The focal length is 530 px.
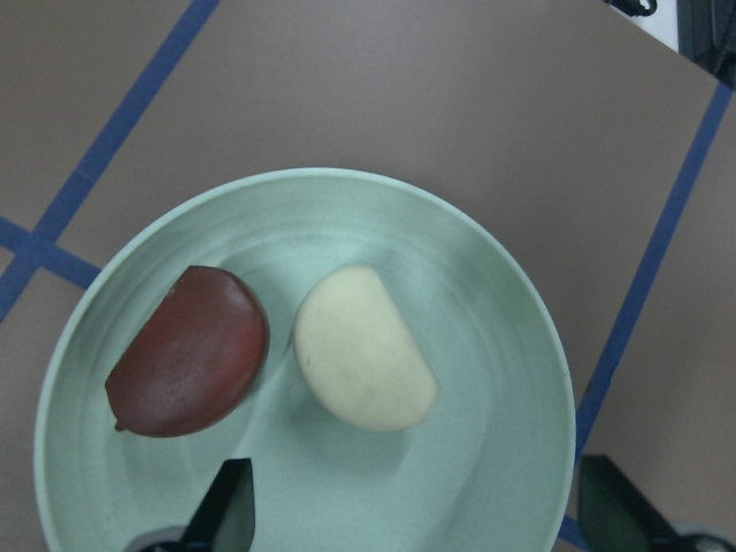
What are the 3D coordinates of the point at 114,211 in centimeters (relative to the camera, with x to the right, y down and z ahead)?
(-10.5, -2.6, 21.5)

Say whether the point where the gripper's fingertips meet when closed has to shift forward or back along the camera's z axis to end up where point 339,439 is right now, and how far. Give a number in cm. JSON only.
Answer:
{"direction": "forward", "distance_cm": 5.8}

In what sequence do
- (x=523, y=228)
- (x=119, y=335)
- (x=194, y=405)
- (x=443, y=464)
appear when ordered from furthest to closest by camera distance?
(x=523, y=228) > (x=443, y=464) > (x=119, y=335) > (x=194, y=405)

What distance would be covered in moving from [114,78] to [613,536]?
9.37 inches

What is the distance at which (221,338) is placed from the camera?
0.18 meters

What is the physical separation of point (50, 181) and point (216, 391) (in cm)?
11.3

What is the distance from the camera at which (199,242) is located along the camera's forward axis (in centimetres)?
20.7

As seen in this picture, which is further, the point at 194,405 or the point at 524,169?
the point at 524,169

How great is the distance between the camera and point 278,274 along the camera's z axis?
0.723ft

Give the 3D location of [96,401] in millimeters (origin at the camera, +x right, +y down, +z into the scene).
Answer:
(-102, 47, 195)

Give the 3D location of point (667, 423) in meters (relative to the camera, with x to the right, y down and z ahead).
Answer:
(0.139, 0.070, 0.250)

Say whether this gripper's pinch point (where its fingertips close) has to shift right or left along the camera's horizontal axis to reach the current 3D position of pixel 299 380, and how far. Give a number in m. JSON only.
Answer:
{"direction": "left", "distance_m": 0.042}

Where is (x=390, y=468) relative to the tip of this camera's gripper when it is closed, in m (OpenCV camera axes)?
(-0.005, 0.022, 0.060)

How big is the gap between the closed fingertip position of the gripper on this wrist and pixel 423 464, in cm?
6.6

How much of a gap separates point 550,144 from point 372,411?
6.10 inches

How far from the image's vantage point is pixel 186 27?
0.23 meters

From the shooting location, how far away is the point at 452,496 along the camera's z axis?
0.730ft

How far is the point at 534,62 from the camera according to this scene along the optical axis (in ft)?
0.85

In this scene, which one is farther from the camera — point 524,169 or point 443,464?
point 524,169

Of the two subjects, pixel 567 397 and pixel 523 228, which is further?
pixel 523 228

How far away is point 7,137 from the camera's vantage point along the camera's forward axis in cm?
21.1

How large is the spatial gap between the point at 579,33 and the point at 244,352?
0.736 feet

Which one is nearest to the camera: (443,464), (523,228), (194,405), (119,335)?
(194,405)

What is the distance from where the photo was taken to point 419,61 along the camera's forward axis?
0.25 meters

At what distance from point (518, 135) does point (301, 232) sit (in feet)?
0.38

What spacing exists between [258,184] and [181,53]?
3.01 inches

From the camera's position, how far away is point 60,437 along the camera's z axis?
0.18 meters
